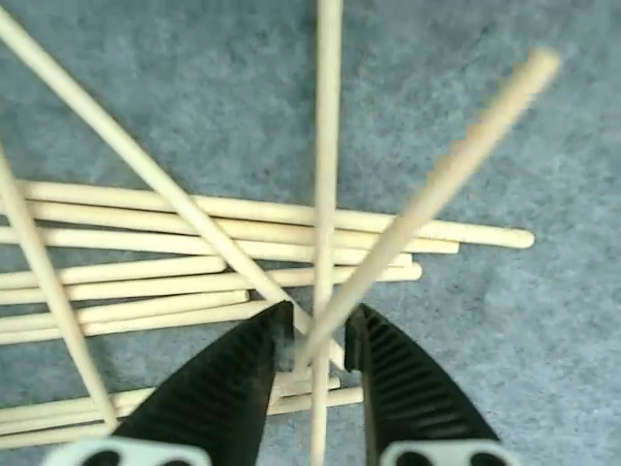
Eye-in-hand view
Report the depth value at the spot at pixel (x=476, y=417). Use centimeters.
Looks like 8.3 centimeters.

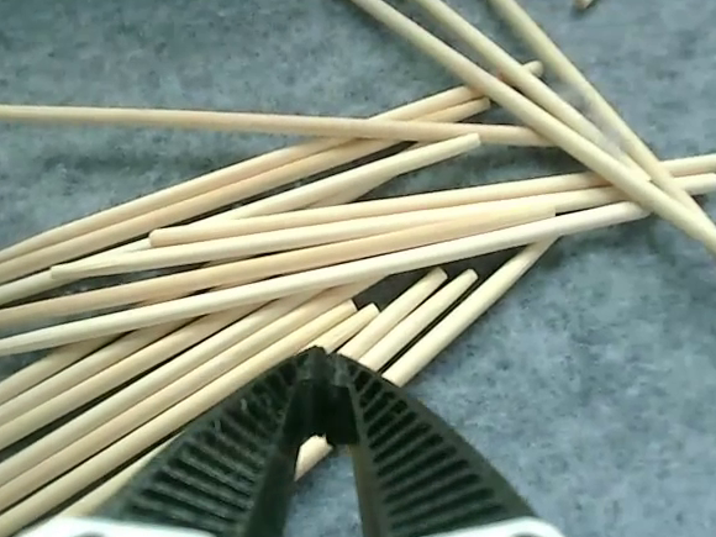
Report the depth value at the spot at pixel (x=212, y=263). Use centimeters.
Looks like 16.3 centimeters.

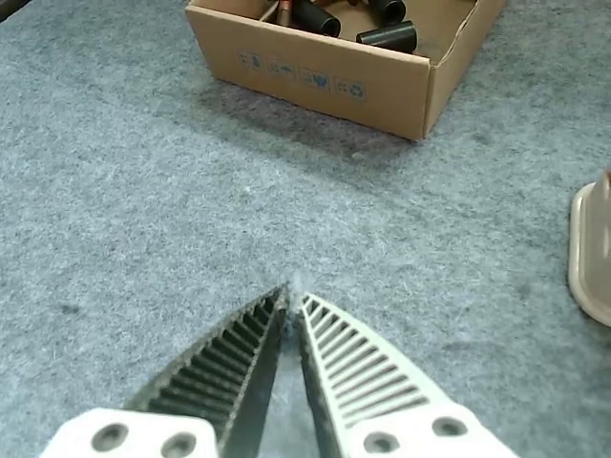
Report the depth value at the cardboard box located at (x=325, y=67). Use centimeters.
Looks like 22.6 centimeters.

